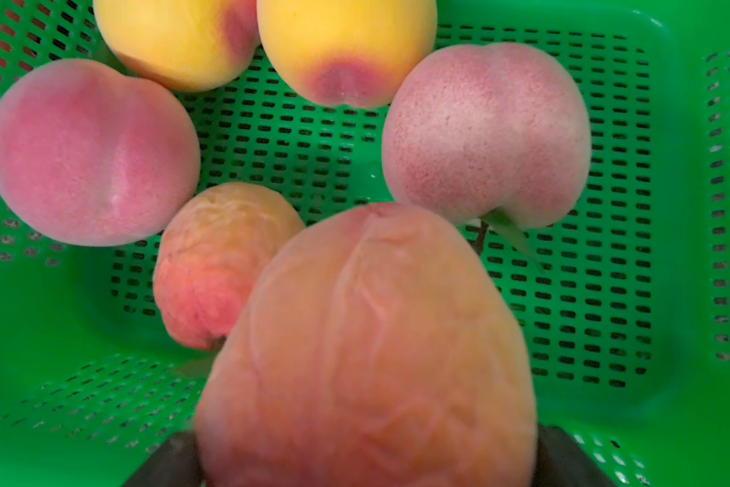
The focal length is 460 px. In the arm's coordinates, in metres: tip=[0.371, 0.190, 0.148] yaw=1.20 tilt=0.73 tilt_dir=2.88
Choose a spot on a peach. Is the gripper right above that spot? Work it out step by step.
Peach: at (365, 351)
Going straight down, the gripper lands at: (369, 451)
Gap right in the picture ≈ 0.002 m
Gap up in the picture ≈ 0.020 m
Picture right, in the arm's axes = (cos(yaw), sin(yaw)) = (cos(1.20), sin(1.20)) = (0.362, 0.932)
Picture up, in the arm's axes = (-sin(yaw), cos(yaw)) = (-0.932, 0.362)
Move = gap right × picture right + gap up × picture up = 0.002 × (0.362, 0.932) + 0.020 × (-0.932, 0.362) = (-0.018, 0.009) m
Goal = tip + move = (0.371, 0.190) + (-0.018, 0.009) = (0.353, 0.199) m
Length of the move = √((-0.018)² + 0.009²) = 0.02012 m
Lined up (within 0.02 m)? 0.02012 ≥ 0.02, so no
